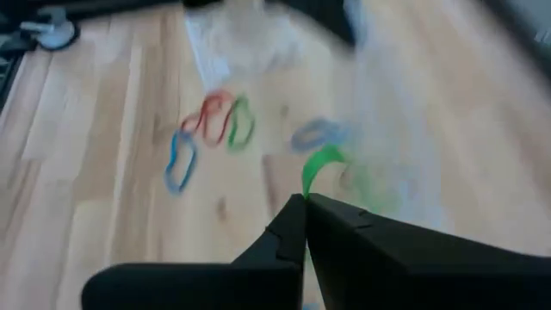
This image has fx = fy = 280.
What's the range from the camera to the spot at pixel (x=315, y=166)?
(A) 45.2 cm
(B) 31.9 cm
(B) 31.9 cm
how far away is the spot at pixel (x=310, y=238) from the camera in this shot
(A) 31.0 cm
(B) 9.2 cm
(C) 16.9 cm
(B) 9.2 cm
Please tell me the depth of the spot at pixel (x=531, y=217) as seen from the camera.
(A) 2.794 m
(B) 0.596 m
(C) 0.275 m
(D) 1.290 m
(C) 0.275 m
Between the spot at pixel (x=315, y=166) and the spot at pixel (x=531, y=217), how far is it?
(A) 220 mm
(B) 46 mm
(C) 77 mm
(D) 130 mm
(A) 220 mm
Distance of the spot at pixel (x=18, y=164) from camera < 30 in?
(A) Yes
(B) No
(A) Yes
